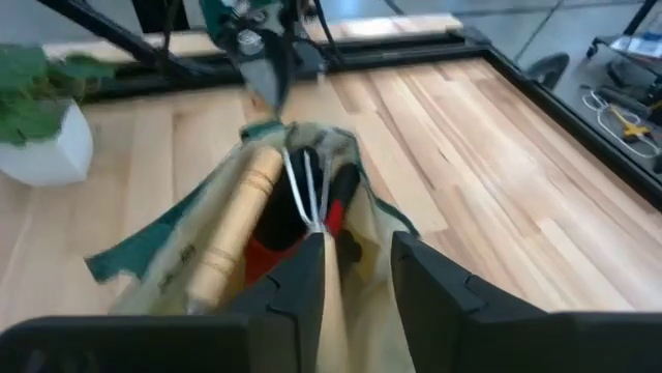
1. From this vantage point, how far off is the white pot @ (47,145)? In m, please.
0.306 metres
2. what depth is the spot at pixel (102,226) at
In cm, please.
32.7 centimetres
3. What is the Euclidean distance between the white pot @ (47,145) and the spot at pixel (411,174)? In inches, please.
14.6 inches
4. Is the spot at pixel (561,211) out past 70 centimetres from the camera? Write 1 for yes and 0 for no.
0
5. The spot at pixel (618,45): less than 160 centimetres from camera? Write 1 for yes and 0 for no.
0
